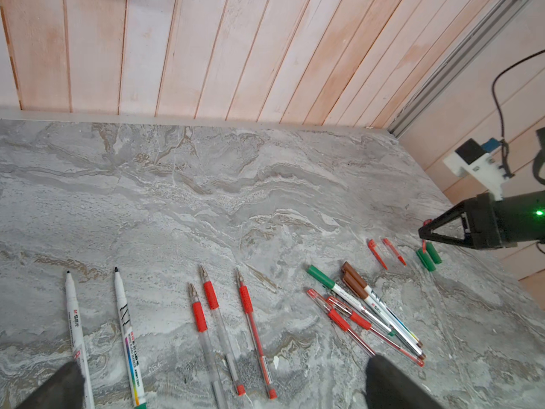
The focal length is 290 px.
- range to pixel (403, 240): 58.7cm
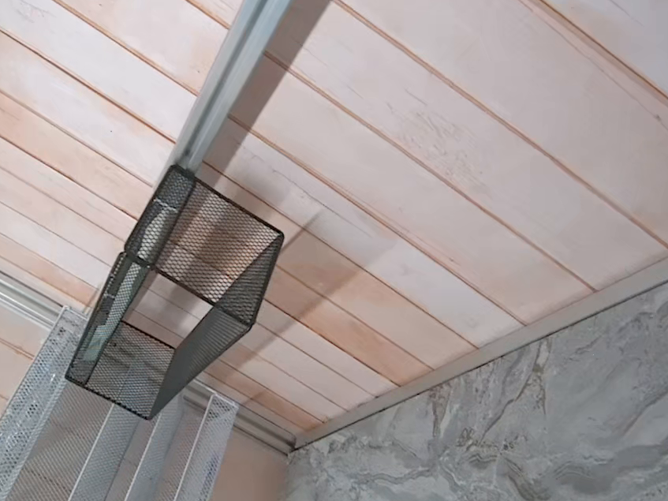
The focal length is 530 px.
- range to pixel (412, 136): 48.9cm
